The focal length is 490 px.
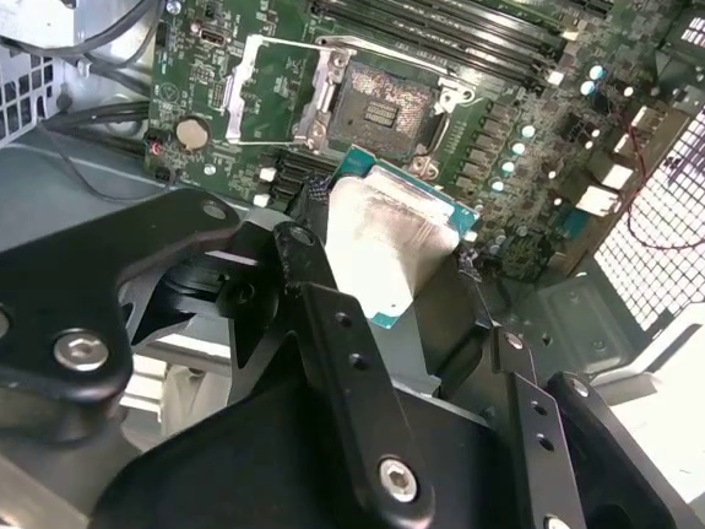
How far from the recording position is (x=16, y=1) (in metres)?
0.205

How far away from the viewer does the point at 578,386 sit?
0.110m

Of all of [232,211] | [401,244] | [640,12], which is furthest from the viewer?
[640,12]

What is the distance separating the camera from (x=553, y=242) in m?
0.357

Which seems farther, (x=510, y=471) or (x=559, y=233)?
(x=559, y=233)

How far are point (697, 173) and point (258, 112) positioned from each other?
0.843 ft

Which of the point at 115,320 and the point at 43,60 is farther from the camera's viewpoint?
the point at 43,60

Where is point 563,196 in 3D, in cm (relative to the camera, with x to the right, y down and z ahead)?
(14.6, -4.7, 33.8)

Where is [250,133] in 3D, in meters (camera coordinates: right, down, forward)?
(-0.067, -0.087, 0.321)

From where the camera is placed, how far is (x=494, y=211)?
35.1cm

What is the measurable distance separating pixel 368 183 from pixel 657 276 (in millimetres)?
215

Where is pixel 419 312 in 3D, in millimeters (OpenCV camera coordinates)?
(21, 15, 152)

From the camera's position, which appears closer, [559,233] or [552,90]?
[552,90]

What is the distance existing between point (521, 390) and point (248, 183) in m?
0.281

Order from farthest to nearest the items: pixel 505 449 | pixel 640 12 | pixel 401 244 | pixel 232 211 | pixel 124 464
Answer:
pixel 640 12, pixel 401 244, pixel 232 211, pixel 505 449, pixel 124 464

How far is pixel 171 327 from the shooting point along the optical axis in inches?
3.89

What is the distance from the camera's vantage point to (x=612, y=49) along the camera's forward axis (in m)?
0.287

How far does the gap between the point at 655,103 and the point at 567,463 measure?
0.293 m

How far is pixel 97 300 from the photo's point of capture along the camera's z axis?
69 millimetres

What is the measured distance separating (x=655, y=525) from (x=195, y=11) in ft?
1.014

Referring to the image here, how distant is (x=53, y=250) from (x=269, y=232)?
5.1 cm

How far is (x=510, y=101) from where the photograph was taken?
306mm

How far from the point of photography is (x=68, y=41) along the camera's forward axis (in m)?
0.214
